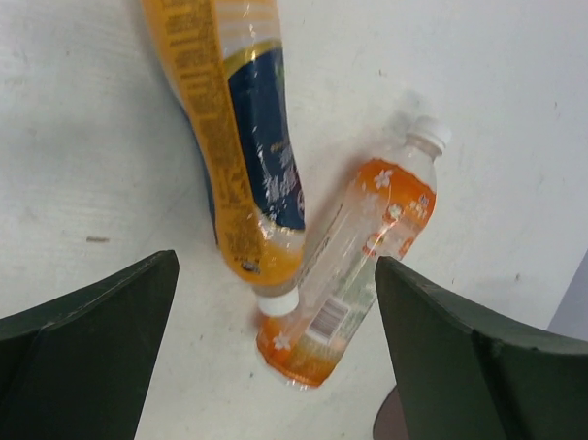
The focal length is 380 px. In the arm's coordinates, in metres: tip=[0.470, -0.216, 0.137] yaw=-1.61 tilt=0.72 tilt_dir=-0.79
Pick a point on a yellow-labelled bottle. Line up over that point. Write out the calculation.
Yellow-labelled bottle: at (214, 30)
Where the gripper would land: (187, 186)
Error right in the picture ~ 0.003 m
Error up in the picture ~ 0.086 m
Picture right, in the arm's axes = (cos(yaw), sin(yaw)) = (cos(-1.61), sin(-1.61)) = (-0.039, -0.999)
Picture up, in the arm's axes = (-sin(yaw), cos(yaw)) = (0.999, -0.039)
Move = error right * picture right + error up * picture up = 0.003 * (-0.039, -0.999) + 0.086 * (0.999, -0.039) = (0.086, -0.006) m
Target = tip + move = (0.470, -0.216) + (0.086, -0.006) = (0.556, -0.222) m
Distance to move = sqrt(0.086**2 + (-0.006)**2) = 0.086 m
Lined up before moving (within 0.02 m)? 0.086 >= 0.02, so no
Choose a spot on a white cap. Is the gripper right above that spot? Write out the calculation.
White cap: at (428, 127)
Where the gripper would land: (187, 186)
Error right in the picture ~ 0.167 m
Error up in the picture ~ 0.031 m
Picture right, in the arm's axes = (cos(yaw), sin(yaw)) = (cos(-1.61), sin(-1.61)) = (-0.039, -0.999)
Picture up, in the arm's axes = (-sin(yaw), cos(yaw)) = (0.999, -0.039)
Move = error right * picture right + error up * picture up = 0.167 * (-0.039, -0.999) + 0.031 * (0.999, -0.039) = (0.024, -0.168) m
Target = tip + move = (0.470, -0.216) + (0.024, -0.168) = (0.494, -0.384) m
Distance to move = sqrt(0.024**2 + (-0.168)**2) = 0.170 m
Lined up (within 0.02 m)? 0.170 >= 0.02, so no
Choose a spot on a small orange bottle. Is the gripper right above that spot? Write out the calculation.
Small orange bottle: at (389, 202)
Where the gripper would land: (187, 186)
Error right in the picture ~ 0.123 m
Error up in the picture ~ -0.015 m
Picture right, in the arm's axes = (cos(yaw), sin(yaw)) = (cos(-1.61), sin(-1.61)) = (-0.039, -0.999)
Picture up, in the arm's axes = (-sin(yaw), cos(yaw)) = (0.999, -0.039)
Move = error right * picture right + error up * picture up = 0.123 * (-0.039, -0.999) + (-0.015) * (0.999, -0.039) = (-0.020, -0.122) m
Target = tip + move = (0.470, -0.216) + (-0.020, -0.122) = (0.450, -0.338) m
Distance to move = sqrt((-0.020)**2 + (-0.122)**2) = 0.124 m
Lined up (within 0.02 m)? 0.124 >= 0.02, so no
